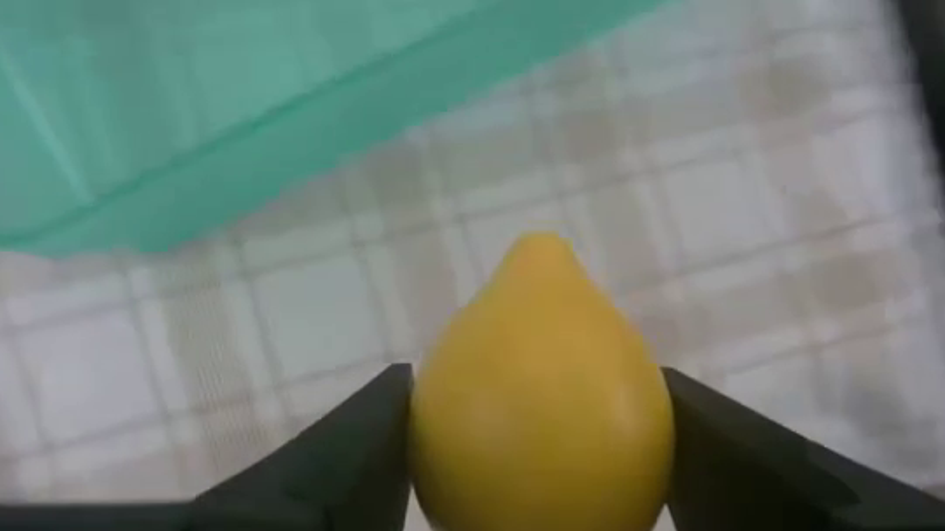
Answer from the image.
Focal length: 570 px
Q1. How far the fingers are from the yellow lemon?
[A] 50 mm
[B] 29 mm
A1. B

